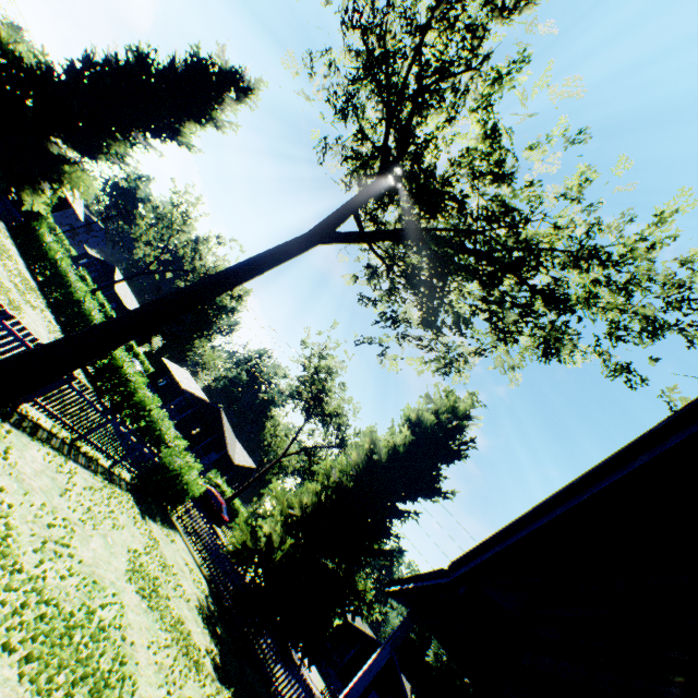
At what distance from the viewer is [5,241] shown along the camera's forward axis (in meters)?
21.6

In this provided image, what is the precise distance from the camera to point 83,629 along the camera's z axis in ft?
18.8

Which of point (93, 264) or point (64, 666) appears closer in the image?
point (64, 666)

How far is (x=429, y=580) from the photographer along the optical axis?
4.76 meters

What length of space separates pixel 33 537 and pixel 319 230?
29.5ft

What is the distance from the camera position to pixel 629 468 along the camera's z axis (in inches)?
95.0

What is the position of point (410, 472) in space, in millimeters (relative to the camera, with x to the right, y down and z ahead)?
(3184, 6395, 18031)

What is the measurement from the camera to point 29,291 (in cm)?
1889

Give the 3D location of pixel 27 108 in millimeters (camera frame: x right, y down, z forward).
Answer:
(-20074, -15030, 21812)

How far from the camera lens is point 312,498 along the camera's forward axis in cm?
1658

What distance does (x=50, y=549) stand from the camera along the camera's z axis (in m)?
6.34

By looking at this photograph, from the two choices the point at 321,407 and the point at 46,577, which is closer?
the point at 46,577

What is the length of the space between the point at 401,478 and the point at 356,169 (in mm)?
15311

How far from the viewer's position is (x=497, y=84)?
12070 mm

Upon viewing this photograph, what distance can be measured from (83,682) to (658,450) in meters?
7.72

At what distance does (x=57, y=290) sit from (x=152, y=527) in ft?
63.6

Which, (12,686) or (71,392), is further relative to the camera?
(71,392)

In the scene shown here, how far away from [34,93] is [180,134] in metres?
7.75

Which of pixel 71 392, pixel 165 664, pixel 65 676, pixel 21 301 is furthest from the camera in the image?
pixel 21 301

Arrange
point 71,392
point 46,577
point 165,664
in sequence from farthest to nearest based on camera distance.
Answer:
point 71,392, point 165,664, point 46,577

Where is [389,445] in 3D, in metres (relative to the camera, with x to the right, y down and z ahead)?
(2.11, 4.99, 18.05)

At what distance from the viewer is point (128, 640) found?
269 inches

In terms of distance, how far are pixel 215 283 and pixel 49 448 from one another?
6150 mm
